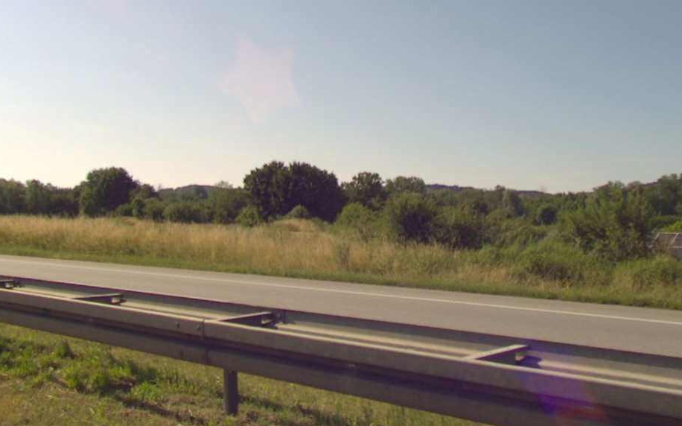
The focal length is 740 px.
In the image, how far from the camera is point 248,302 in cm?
1315

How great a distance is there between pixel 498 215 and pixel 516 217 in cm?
71

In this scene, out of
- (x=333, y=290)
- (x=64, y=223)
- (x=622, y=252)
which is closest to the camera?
(x=333, y=290)

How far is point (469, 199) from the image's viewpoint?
30.1 meters

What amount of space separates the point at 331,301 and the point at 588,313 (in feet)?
14.7

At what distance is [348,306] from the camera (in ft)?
42.5

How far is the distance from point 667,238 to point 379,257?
9.56m

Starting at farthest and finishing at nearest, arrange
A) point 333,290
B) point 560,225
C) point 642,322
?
point 560,225 → point 333,290 → point 642,322

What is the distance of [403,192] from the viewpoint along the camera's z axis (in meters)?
31.4

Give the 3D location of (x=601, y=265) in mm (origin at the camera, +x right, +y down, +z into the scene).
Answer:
(8455, 1656, 24598)

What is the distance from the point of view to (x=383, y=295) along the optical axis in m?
15.6

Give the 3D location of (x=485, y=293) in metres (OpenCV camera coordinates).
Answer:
(3.22, 1.76, 16.88)

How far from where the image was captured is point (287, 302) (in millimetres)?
13398

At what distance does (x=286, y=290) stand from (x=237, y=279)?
354cm

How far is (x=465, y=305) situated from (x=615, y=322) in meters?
3.02

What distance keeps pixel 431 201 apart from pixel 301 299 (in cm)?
1810

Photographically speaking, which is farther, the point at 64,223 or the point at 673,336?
the point at 64,223

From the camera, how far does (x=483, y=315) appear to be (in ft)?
39.1

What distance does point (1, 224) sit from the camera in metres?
43.6

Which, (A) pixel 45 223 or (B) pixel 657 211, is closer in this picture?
(B) pixel 657 211

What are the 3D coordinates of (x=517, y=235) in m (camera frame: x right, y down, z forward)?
(6.69, 0.84, 28.49)

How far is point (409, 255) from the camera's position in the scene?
25934 mm

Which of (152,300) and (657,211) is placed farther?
(657,211)
